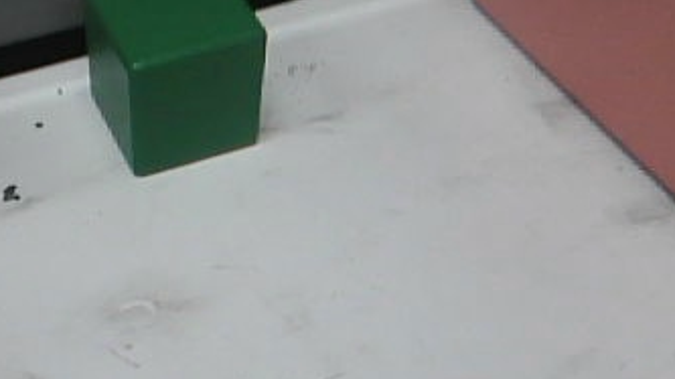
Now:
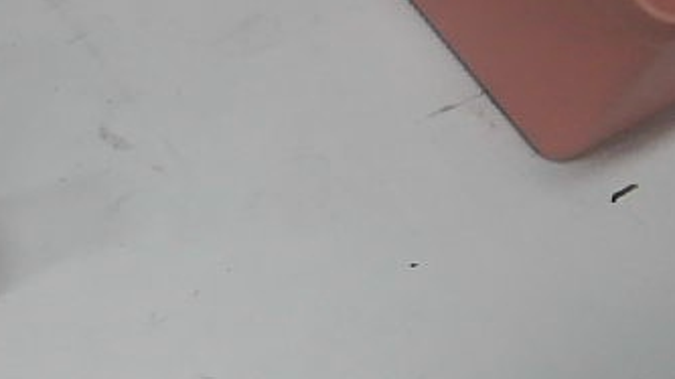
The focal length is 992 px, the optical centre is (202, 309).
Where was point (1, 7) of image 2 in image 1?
[223, 329]
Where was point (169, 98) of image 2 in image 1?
out of view
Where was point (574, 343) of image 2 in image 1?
out of view
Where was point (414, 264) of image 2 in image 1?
out of view
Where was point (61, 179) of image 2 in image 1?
out of view
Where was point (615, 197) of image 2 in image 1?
out of view
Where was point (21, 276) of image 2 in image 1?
out of view
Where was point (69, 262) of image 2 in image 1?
out of view
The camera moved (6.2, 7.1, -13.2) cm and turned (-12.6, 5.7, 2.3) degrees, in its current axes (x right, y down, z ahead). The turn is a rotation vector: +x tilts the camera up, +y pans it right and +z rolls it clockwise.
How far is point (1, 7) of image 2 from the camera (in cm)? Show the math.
Match in image 1: (223, 329)
Lens distortion: small
With the camera's turn undone = (223, 329) rotated by (12.6, -5.7, -2.3) degrees = (120, 109)
Disparity in x = 120 - 1 = 119 px
Pixels from centre = 120 - 202 = -82 px
Depth = (focal length × move right - pixels from centre × move ahead) / disparity = (992 × 6.2 - (-82) × (-13.2)) / 119 = (6150.4 - 1082.4) / 119 = 5068 / 119 = 42.6 cm
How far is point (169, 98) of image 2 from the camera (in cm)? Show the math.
Match in image 1: out of view, so can't triangulate
Estimated depth ≈ 42.2 cm
